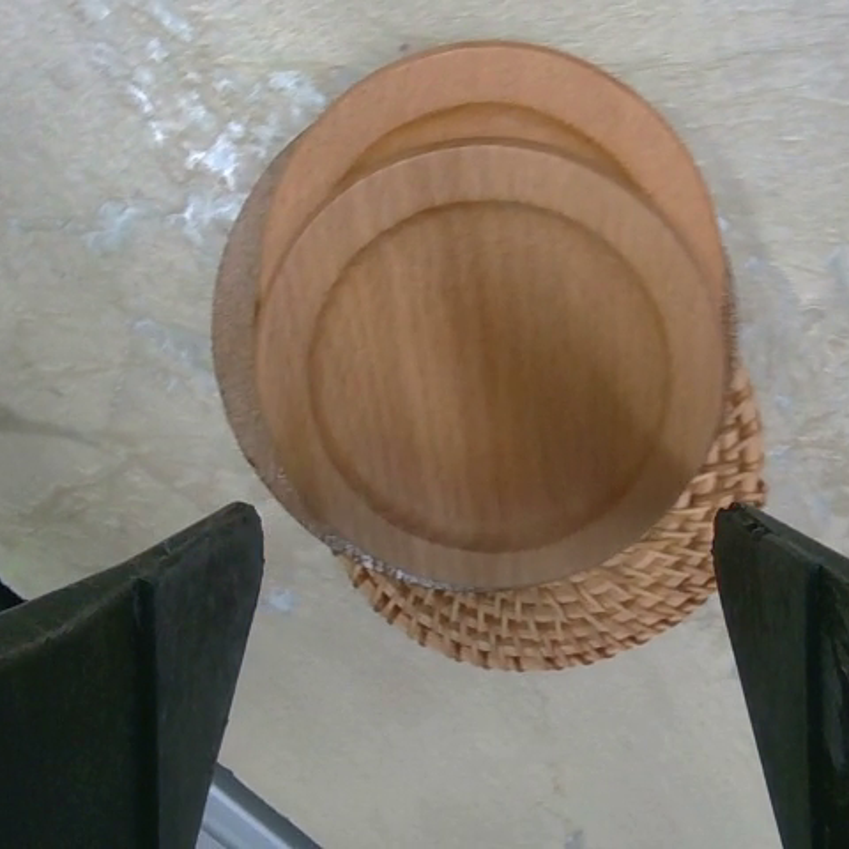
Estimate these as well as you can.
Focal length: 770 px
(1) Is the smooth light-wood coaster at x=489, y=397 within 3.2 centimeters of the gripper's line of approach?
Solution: yes
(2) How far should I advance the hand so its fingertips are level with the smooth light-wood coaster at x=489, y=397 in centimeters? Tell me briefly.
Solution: Something like 1.5 centimeters.
